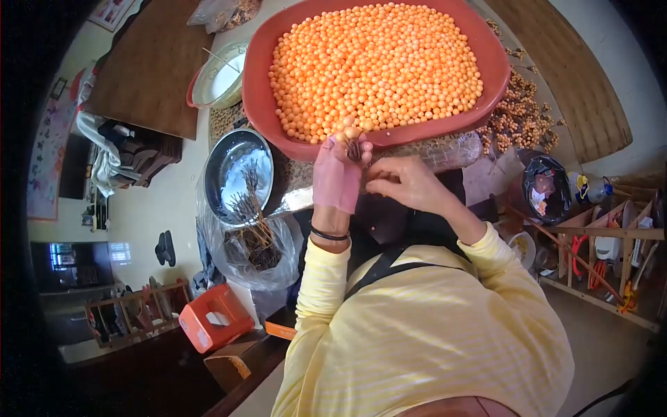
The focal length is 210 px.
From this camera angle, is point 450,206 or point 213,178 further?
point 213,178

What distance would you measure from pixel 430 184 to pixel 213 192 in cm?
45.4

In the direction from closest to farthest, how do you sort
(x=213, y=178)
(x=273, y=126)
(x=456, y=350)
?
(x=456, y=350) → (x=273, y=126) → (x=213, y=178)

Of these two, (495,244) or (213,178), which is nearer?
(495,244)

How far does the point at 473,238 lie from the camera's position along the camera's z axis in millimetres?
299

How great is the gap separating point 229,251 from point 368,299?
728 mm

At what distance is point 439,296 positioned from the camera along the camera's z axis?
24.0 cm

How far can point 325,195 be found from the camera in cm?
28.2

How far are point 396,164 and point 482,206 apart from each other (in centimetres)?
68.9

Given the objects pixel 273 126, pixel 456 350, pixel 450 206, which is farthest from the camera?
pixel 273 126

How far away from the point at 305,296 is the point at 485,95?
49.0 cm

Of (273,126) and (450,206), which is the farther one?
(273,126)

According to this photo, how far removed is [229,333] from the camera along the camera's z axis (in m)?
0.834

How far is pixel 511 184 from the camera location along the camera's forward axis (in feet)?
2.368

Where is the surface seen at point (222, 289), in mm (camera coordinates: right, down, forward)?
(-714, 435, 936)

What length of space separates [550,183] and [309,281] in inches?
33.19

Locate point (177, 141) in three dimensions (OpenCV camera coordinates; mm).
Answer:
(-1195, -455, 1017)

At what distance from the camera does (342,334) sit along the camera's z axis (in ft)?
0.779

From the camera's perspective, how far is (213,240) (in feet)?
2.542

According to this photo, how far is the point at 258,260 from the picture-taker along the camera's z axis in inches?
33.20

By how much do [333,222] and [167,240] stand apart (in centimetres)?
154.1

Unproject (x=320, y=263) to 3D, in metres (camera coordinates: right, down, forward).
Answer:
(-0.049, 0.079, 0.305)

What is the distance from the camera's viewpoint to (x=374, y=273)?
35.4cm
